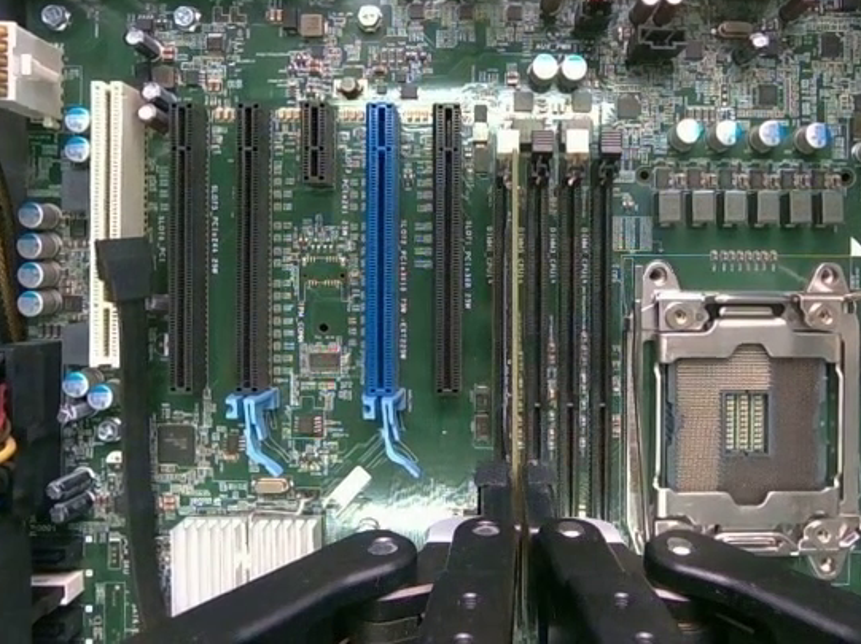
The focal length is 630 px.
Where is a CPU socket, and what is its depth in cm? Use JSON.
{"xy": [750, 374], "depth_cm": 20.0}
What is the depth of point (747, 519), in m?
0.197
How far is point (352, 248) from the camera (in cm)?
20.1
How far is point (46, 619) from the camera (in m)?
0.192
